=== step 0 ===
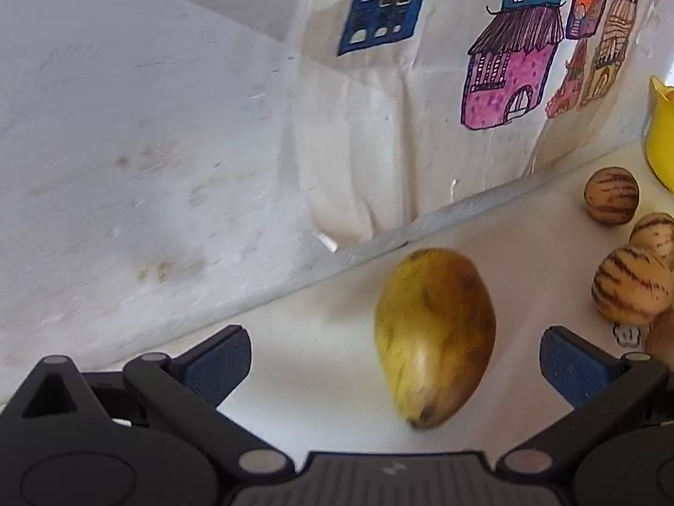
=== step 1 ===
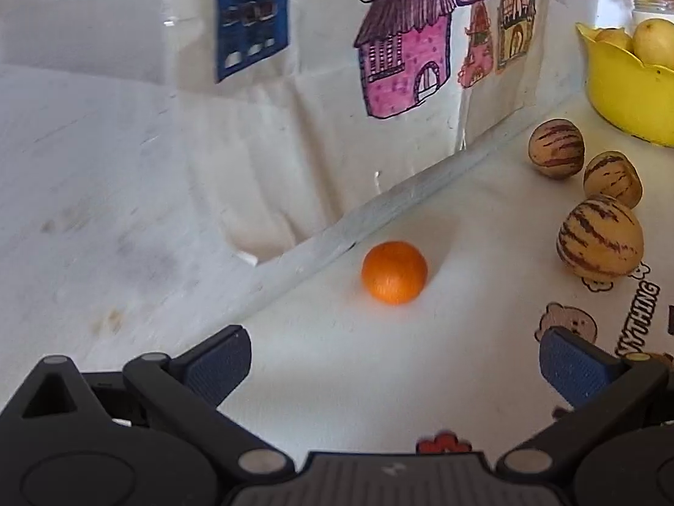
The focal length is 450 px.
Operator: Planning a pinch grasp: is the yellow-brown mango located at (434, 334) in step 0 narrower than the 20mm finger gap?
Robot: No.
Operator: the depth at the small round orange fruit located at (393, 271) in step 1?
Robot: The small round orange fruit located at (393, 271) in step 1 sits about 220mm away.
